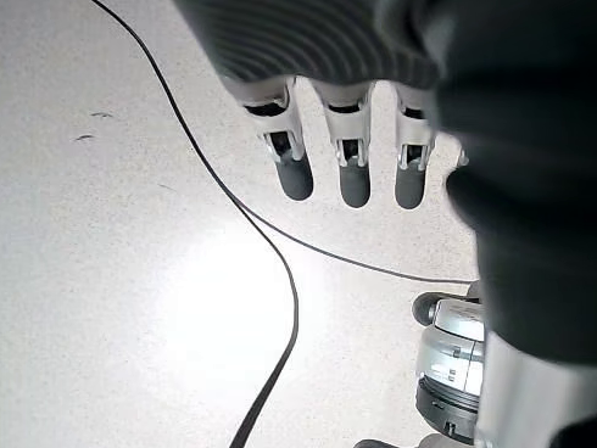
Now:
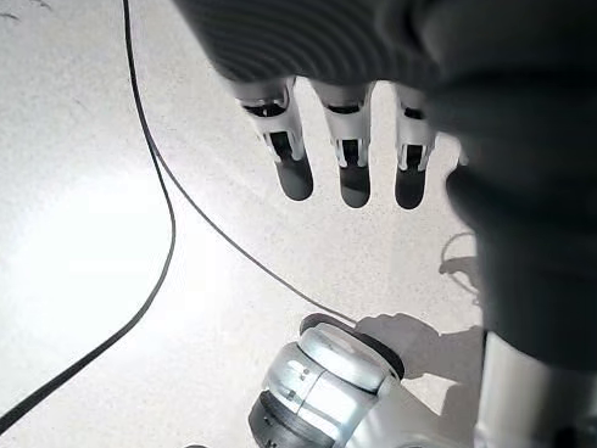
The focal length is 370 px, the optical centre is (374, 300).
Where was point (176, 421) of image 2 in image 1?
[338, 427]
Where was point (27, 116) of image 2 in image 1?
[131, 214]
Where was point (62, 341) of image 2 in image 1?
[227, 387]
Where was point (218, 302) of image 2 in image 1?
[334, 313]
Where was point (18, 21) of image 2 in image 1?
[93, 137]
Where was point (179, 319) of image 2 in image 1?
[308, 339]
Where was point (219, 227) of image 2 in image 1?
[310, 245]
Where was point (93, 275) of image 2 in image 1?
[229, 326]
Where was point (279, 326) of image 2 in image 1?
[394, 317]
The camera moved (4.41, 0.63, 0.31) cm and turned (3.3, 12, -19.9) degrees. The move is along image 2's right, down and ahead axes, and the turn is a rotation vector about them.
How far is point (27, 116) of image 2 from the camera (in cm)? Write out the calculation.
Same point in image 1: (131, 214)
Lens distortion: too large to triangulate
Depth ≈ 55.2 cm
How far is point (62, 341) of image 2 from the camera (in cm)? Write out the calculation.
Same point in image 1: (227, 387)
Lens distortion: too large to triangulate
Depth ≈ 55.8 cm
